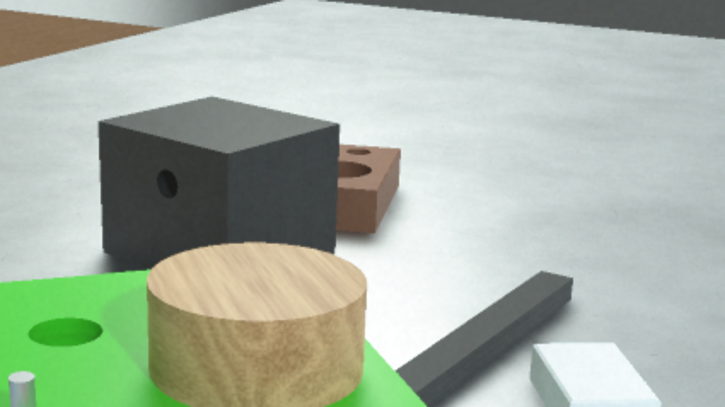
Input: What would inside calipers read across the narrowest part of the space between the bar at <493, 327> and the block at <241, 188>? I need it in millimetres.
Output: 79
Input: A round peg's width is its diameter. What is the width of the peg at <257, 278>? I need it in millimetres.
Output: 48
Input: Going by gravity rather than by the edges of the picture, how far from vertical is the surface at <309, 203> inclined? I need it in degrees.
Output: 0
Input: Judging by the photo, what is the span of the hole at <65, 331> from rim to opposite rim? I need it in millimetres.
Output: 18
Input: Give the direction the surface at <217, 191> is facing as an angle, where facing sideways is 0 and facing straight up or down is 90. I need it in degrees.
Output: 0
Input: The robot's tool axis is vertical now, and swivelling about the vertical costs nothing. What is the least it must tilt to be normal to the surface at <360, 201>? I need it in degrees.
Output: 90
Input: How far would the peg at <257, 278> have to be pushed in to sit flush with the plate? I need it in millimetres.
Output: 21
